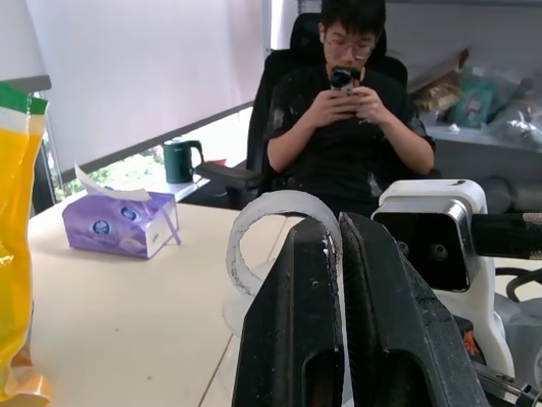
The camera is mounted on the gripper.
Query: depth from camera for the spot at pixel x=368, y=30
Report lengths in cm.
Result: Close to 93.5 cm.
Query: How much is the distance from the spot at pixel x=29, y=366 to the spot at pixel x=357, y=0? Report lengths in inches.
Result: Roughly 36.4 in.
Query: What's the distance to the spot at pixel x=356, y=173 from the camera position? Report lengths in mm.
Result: Roughly 1064 mm.
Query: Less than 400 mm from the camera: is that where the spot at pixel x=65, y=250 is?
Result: no
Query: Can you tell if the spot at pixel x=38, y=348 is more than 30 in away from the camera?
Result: no
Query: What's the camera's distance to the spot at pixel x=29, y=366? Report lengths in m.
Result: I'd say 0.359 m.
